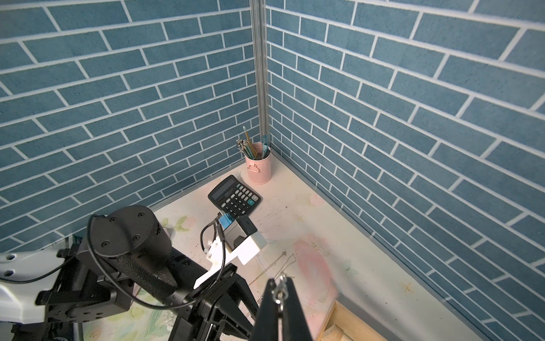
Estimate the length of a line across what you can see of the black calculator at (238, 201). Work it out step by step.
Real size ≈ 15.1 cm
Edges: (217, 185), (251, 211)
Size in pixels = √((251 - 217)² + (211 - 185)²) = 43 px
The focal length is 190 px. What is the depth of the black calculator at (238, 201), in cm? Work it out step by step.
Distance = focal length · real size / size in pixels = 190 · 15.1 / 43 = 66.7 cm
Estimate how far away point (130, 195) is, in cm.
64.1
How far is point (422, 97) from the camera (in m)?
0.350
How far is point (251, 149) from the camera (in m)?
0.628
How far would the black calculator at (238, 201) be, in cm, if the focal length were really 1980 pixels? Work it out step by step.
Distance = focal length · real size / size in pixels = 1980 · 15.1 / 43 = 695.3 cm
